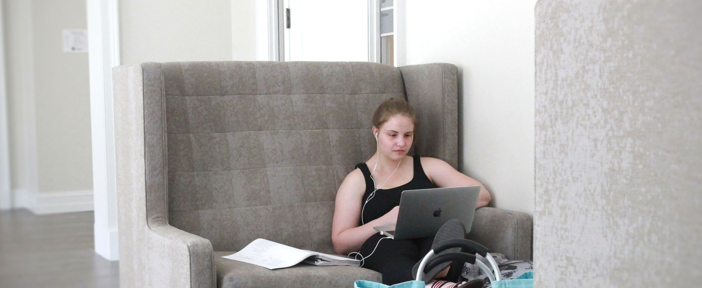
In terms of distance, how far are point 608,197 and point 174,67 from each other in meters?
1.69

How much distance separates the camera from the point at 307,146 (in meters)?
2.48

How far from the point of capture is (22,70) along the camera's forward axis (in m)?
5.96

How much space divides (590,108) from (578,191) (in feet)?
0.38

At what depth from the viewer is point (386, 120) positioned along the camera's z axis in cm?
235

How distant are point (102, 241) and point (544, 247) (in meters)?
3.71

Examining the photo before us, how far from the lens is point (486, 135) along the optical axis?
2510 millimetres

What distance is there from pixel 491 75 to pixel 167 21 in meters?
2.52

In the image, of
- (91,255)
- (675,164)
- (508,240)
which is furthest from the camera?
(91,255)

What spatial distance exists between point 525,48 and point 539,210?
1.35m

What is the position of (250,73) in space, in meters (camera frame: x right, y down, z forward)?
(-0.34, -0.24, 2.43)

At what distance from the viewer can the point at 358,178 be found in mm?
2350

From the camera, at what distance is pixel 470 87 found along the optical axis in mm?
2563

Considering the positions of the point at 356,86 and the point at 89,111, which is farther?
the point at 89,111

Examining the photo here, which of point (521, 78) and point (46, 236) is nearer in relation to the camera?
point (521, 78)

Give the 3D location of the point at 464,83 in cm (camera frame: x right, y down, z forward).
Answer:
(42, -22, 260)

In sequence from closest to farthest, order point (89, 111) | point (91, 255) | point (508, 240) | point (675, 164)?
point (675, 164), point (508, 240), point (91, 255), point (89, 111)

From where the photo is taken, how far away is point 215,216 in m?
2.33

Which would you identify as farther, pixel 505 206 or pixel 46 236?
pixel 46 236

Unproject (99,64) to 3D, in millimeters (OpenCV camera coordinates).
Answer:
(-1465, -464, 4152)

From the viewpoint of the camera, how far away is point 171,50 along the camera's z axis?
4362 millimetres

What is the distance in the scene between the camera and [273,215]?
240cm

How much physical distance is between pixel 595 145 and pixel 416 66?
1.72 metres
